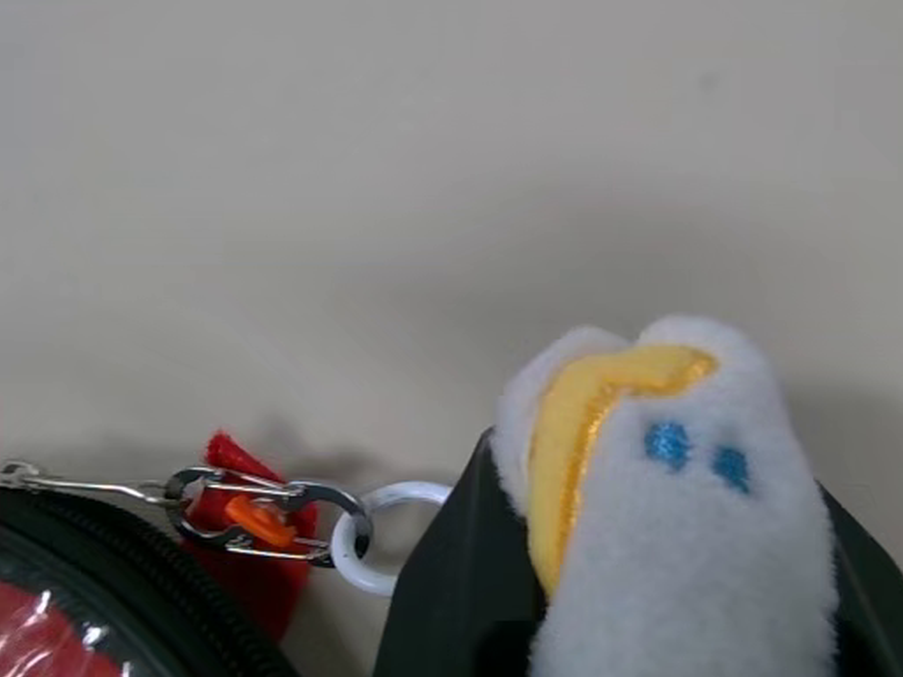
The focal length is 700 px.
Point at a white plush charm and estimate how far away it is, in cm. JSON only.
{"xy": [652, 463], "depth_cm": 6.4}
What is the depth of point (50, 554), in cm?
10.9
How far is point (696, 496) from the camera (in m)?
0.06
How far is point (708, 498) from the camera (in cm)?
6.2
